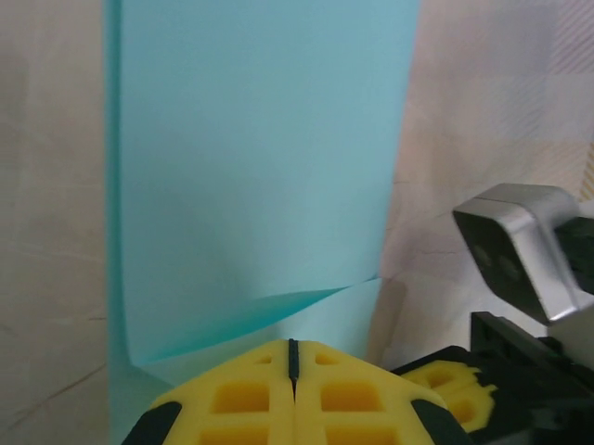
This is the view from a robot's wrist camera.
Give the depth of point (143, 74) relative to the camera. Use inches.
2.6 inches
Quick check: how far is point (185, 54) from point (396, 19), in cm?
7.9 centimetres
